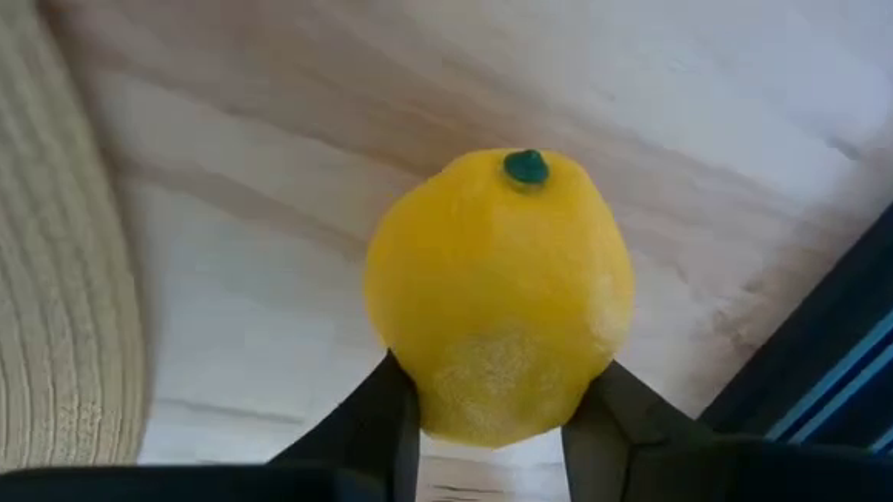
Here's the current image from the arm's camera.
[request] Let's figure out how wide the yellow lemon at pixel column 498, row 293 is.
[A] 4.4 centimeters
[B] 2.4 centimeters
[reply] A
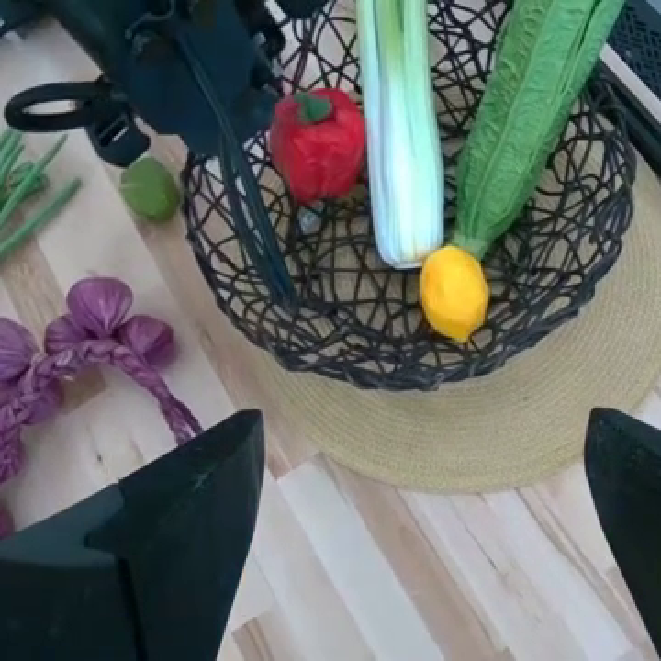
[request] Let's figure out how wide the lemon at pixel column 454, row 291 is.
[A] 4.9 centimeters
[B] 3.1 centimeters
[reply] A
